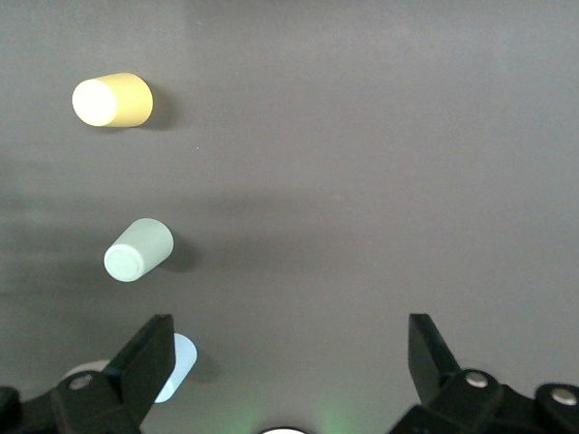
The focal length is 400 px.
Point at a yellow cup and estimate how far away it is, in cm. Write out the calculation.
Position in the image: (115, 100)
Endpoints: (72, 100), (152, 100)
Span in pixels = 152 - 72 = 80 px
Real span ≈ 10.2 cm
Distance = focal length * real span / span in pixels = 400 * 10.2 / 80 = 51.0 cm
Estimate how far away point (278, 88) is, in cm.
55.6
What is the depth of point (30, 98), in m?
0.57
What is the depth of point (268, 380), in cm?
68.3
